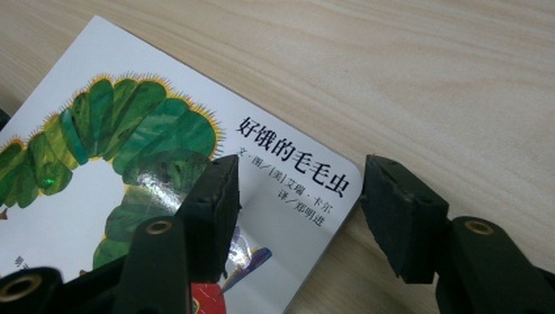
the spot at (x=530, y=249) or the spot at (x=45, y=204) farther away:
the spot at (x=45, y=204)
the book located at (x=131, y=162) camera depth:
150 millimeters
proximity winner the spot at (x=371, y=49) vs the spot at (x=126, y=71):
the spot at (x=371, y=49)
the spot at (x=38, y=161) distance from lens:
166 millimeters
